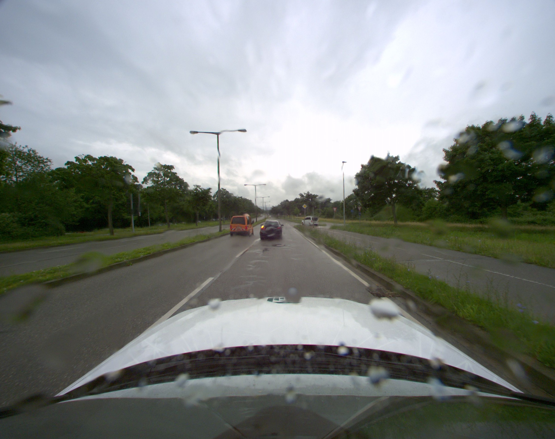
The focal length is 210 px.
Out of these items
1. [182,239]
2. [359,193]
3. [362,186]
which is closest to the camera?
[182,239]

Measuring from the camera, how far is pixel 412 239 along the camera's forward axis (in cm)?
1072

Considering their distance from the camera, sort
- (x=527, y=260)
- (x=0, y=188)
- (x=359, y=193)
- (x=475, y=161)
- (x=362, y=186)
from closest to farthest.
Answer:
(x=527, y=260) → (x=0, y=188) → (x=475, y=161) → (x=362, y=186) → (x=359, y=193)

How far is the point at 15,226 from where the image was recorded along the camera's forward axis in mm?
19213

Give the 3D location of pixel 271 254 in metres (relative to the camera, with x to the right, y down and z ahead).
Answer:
(-0.45, 1.55, 9.05)

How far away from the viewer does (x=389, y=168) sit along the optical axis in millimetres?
29154

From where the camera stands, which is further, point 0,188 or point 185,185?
point 185,185

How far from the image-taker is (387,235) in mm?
13663

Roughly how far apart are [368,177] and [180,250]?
29272 mm

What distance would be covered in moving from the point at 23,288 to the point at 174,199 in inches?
1402

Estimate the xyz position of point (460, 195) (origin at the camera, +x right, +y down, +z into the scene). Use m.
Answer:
(24.65, -3.10, 28.55)

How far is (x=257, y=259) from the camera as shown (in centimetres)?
787

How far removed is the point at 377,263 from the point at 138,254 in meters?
8.33

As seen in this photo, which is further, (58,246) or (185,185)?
(185,185)

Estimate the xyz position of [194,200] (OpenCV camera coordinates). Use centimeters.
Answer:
(-1884, -380, 4522)

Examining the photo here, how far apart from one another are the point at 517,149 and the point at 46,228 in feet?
158

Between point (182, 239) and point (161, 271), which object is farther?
point (182, 239)

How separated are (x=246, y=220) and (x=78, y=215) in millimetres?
38627

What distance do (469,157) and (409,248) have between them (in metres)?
21.9

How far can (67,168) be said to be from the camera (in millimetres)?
20887

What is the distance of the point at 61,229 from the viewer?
76.2ft

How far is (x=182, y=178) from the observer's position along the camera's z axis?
35.1 meters

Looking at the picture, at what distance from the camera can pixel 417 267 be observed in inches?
190
